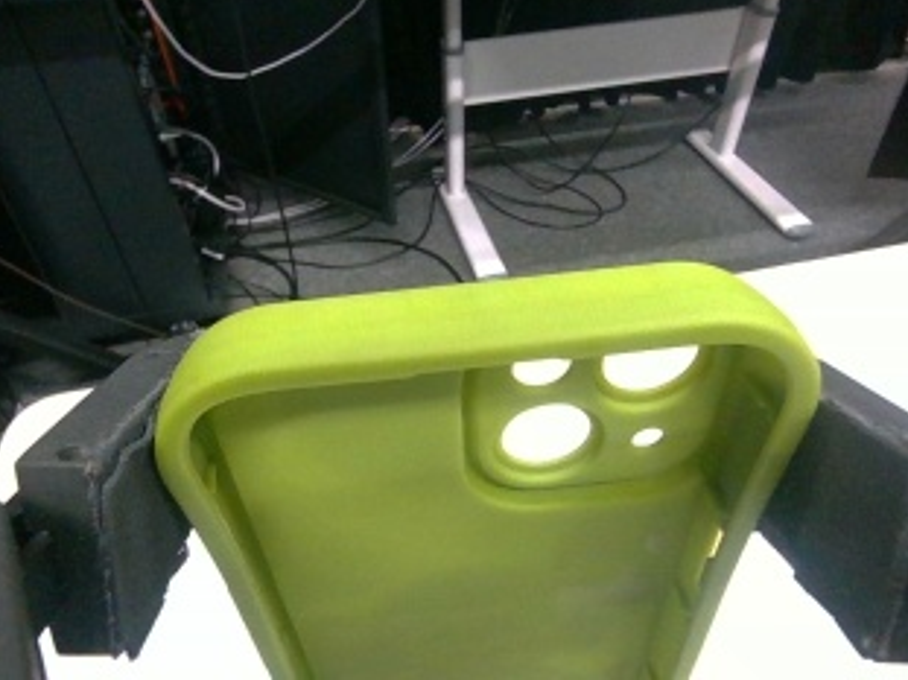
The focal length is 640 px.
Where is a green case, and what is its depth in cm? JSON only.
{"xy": [445, 541], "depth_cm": 9.2}
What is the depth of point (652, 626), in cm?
11.2
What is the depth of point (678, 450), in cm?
8.7
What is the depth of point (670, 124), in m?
1.990
